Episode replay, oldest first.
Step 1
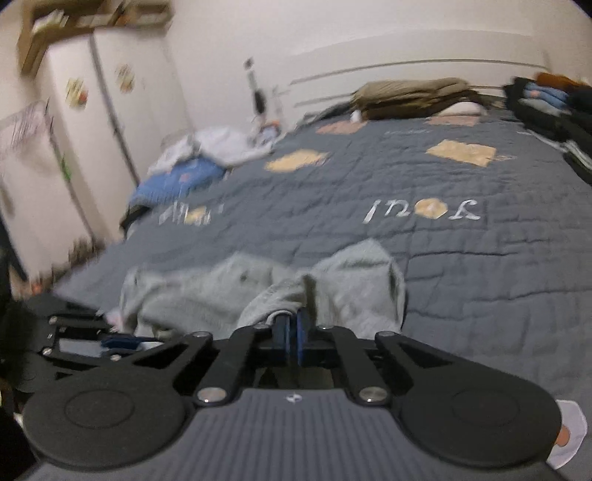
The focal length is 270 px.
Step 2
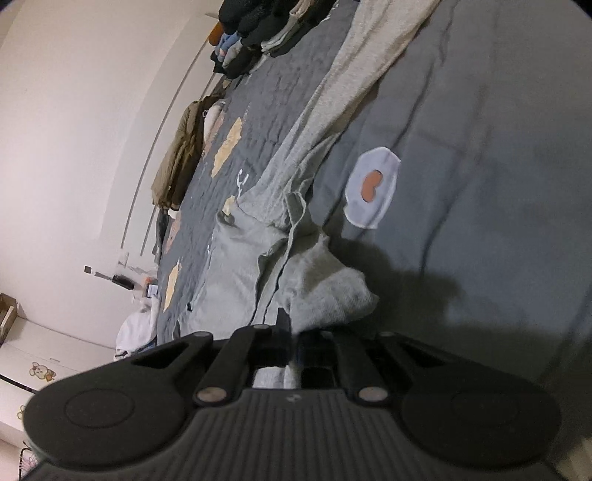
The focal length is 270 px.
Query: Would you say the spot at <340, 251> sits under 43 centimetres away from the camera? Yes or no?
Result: yes
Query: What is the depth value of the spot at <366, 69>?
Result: 23.0 centimetres
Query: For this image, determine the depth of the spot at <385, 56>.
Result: 20.9 centimetres
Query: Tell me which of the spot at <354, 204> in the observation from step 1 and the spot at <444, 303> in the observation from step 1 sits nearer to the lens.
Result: the spot at <444, 303> in the observation from step 1
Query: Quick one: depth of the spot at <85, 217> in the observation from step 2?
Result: 159.0 centimetres
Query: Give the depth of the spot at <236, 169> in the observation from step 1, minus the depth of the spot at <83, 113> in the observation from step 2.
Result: -23.7 centimetres
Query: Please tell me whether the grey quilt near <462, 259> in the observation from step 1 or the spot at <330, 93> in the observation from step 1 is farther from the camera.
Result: the spot at <330, 93> in the observation from step 1
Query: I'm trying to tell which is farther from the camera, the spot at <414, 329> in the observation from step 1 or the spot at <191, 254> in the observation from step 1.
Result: the spot at <191, 254> in the observation from step 1
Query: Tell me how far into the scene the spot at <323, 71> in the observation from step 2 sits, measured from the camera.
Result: 34.9 centimetres
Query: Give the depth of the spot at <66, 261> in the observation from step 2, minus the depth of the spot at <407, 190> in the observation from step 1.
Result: 116.9 centimetres
